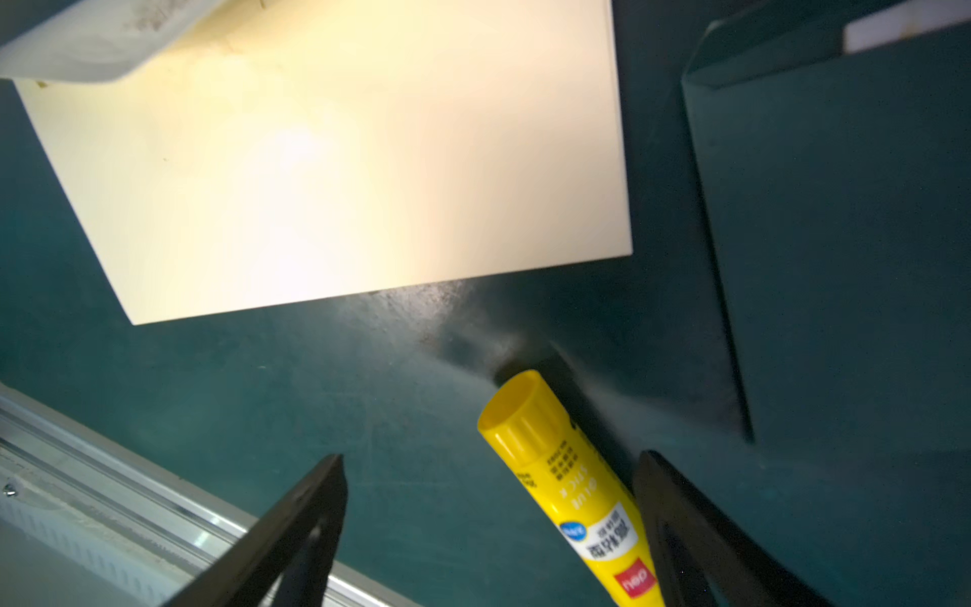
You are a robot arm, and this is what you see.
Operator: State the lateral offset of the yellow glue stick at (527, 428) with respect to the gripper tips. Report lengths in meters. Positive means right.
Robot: +0.008
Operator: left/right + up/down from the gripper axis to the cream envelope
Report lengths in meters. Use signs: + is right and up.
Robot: [-0.052, +0.076]
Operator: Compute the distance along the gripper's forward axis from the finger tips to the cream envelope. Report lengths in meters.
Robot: 0.056
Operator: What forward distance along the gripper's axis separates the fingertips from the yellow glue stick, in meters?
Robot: 0.015
